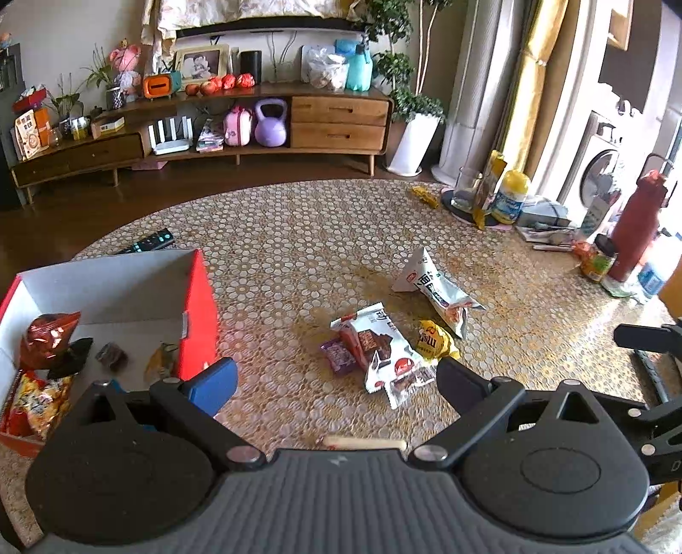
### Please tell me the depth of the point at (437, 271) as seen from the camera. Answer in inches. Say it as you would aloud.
seventeen inches

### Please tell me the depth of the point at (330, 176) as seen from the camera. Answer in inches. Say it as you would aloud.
sixty-eight inches

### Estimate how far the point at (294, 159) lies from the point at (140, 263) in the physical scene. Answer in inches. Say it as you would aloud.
sixty-seven inches

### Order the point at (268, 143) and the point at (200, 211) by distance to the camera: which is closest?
the point at (200, 211)

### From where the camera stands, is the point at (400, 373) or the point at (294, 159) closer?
the point at (400, 373)

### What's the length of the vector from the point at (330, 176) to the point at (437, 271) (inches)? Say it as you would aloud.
fifty-six inches

